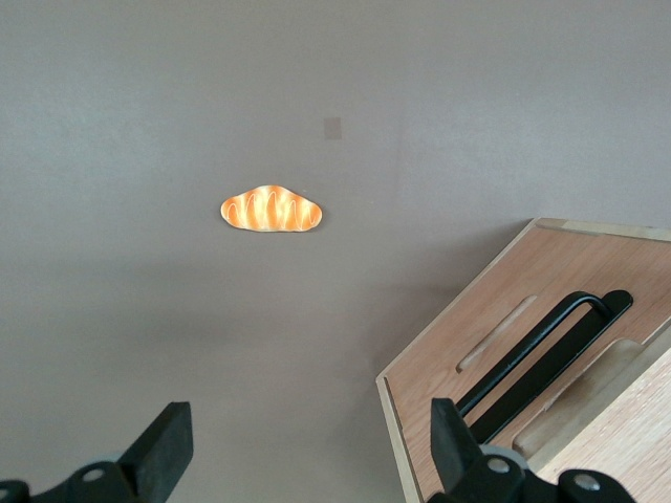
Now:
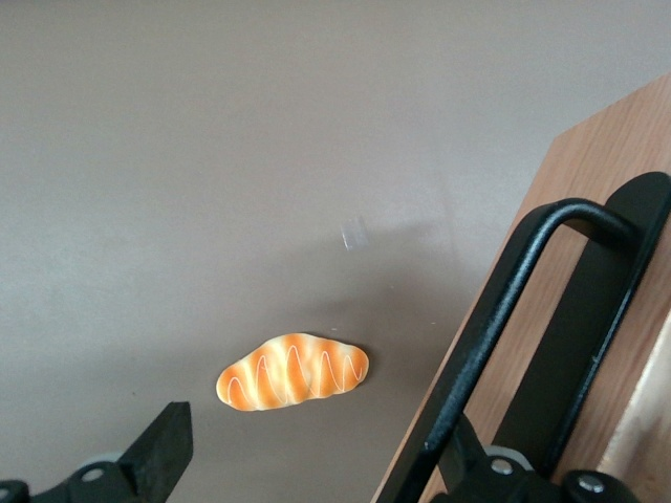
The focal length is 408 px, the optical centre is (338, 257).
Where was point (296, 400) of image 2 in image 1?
[269, 227]
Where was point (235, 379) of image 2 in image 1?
[233, 205]
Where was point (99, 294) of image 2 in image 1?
[154, 130]
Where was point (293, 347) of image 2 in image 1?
[273, 192]
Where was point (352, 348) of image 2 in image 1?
[312, 204]
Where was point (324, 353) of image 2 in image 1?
[293, 201]
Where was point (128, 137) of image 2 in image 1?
[189, 22]
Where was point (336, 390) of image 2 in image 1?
[296, 227]
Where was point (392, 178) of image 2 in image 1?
[368, 94]
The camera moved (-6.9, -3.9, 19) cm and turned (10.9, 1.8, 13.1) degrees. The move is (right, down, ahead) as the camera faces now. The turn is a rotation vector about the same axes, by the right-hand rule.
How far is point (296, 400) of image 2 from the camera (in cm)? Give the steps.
Same point in image 1: (269, 227)
Lens distortion: small
Corrected for the turn = (269, 227) rotated by (-10.9, -1.8, -13.1) degrees = (259, 322)
Parallax in y = 322 - 400 = -78 px
Pixels from centre = 322 - 257 = 65 px
Depth = (focal length * move down - pixels from centre * move ahead) / parallax = (408 * (-3.9) - 65 * 19) / (-78) = (-1591.2 - 1235) / (-78) = -2826.2 / (-78) = 36.2 cm
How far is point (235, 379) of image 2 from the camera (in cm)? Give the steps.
Same point in image 1: (233, 205)
Lens distortion: small
Corrected for the turn = (233, 205) rotated by (-10.9, -1.8, -13.1) degrees = (219, 309)
Parallax in y = 309 - 379 = -70 px
Pixels from centre = 309 - 257 = 52 px
Depth = (focal length * move down - pixels from centre * move ahead) / parallax = (408 * (-3.9) - 52 * 19) / (-70) = (-1591.2 - 988) / (-70) = -2579.2 / (-70) = 36.8 cm
